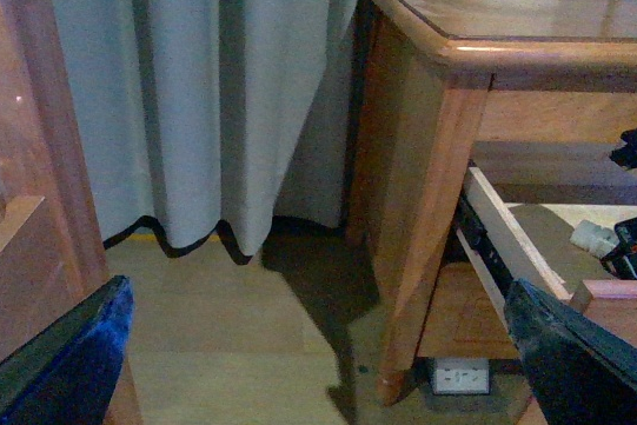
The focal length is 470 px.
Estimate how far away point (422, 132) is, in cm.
45.6
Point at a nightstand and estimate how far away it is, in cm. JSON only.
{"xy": [464, 39], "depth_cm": 37.4}
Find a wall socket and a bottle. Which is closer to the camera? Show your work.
Wall socket: at (460, 376), depth ≈ 65.0 cm
Bottle: at (594, 241), depth ≈ 39.5 cm
Depths: 39.5 < 65.0
Closer: bottle
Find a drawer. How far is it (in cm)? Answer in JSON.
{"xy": [511, 250], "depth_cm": 34.5}
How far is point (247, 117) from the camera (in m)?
0.737
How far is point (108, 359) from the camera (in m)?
0.090
